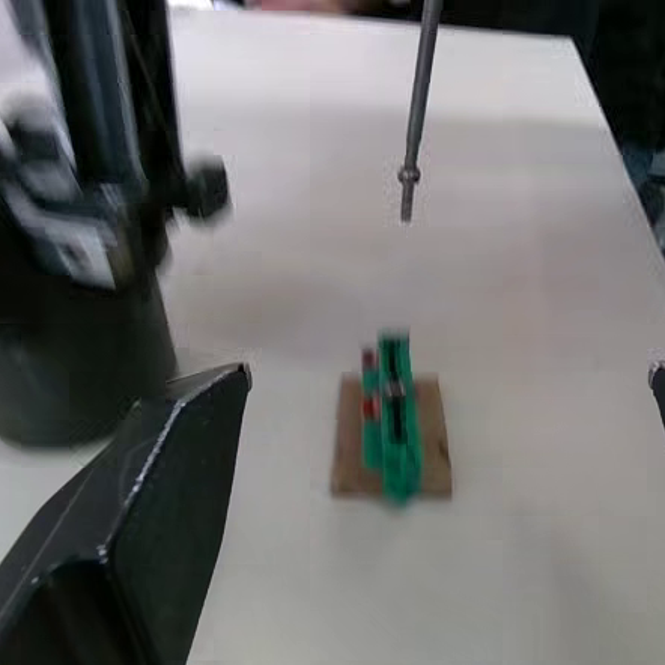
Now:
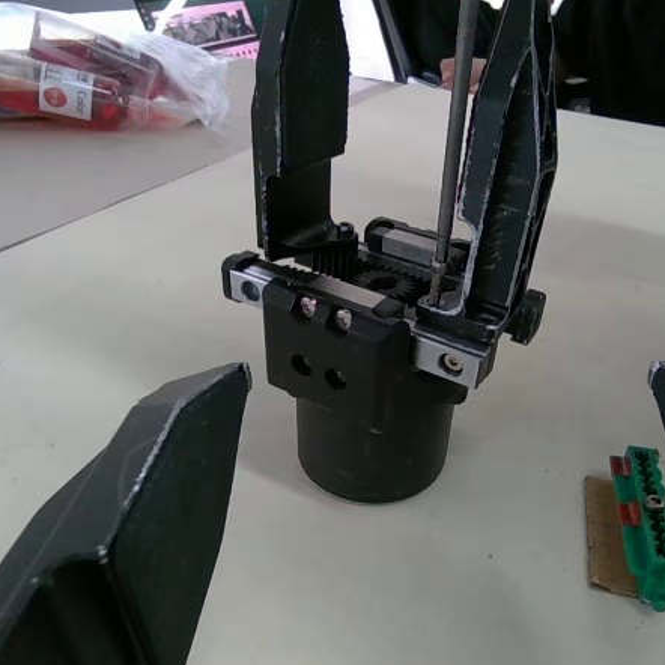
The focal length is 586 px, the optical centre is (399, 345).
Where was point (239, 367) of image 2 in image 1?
on the gripper
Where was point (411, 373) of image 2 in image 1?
[37, 275]
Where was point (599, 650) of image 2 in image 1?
[331, 564]
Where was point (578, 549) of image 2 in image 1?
[321, 457]
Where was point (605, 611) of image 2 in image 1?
[344, 519]
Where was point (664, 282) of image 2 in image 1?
[453, 171]
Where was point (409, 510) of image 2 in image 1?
hidden
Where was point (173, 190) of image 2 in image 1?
out of view
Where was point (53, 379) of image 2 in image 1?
out of view
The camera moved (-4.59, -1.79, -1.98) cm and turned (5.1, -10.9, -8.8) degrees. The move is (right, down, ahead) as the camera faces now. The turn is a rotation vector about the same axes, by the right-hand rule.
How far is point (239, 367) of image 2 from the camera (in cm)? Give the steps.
In image 1: it moves with the camera, so can't triangulate
Estimated depth ≈ 9.7 cm
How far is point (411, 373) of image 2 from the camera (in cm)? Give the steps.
In image 1: (37, 275)
Lens distortion: small
Corrected for the turn = (37, 275) rotated by (-5.1, 10.9, 8.8) degrees = (188, 290)
Disparity in x = 188 − 411 = -223 px
Pixels from centre = 188 − 399 = -211 px
Depth = (focal length × move right − pixels from centre × move ahead) / disparity = (586 × (-4.59) − (-211) × (-1.98)) / (-223) = (-2689.74 − 417.78) / (-223) = -3107.52 / (-223) = 13.9 cm
